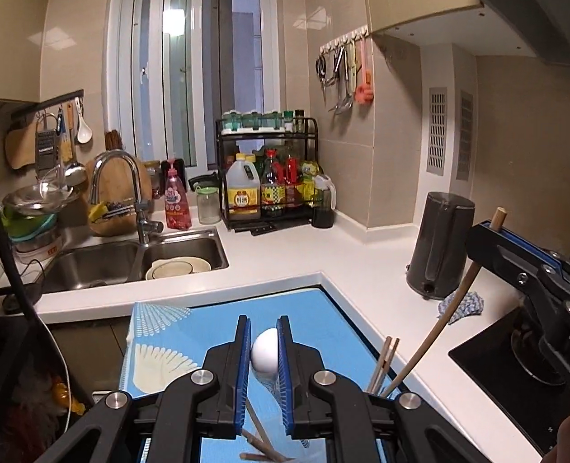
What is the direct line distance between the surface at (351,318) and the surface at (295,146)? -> 810 mm
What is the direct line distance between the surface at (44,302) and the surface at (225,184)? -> 758 mm
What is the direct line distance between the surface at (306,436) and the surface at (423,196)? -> 1004 mm
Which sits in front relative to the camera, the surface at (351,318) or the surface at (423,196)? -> The surface at (351,318)
